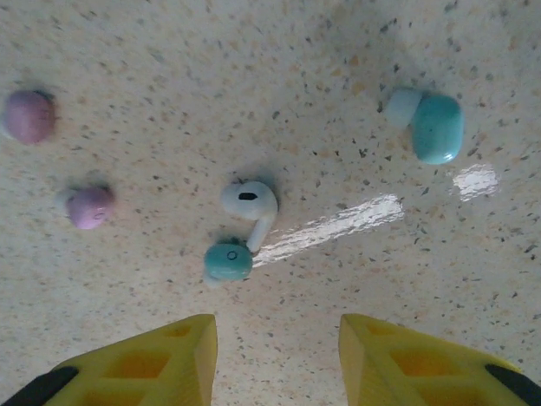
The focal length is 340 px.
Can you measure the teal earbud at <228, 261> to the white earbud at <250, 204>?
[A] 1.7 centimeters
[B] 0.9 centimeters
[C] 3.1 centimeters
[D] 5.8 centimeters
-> [C] 3.1 centimeters
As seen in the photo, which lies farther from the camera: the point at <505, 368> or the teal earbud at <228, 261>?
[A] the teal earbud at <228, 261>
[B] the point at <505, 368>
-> [A] the teal earbud at <228, 261>
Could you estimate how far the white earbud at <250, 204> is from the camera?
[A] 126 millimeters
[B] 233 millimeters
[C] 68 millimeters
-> [A] 126 millimeters
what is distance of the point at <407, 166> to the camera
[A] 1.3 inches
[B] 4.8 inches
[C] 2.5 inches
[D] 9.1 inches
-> [B] 4.8 inches
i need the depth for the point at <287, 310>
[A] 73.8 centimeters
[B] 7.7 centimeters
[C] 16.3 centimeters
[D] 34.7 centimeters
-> [C] 16.3 centimeters
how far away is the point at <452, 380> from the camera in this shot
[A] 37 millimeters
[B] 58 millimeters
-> [B] 58 millimeters
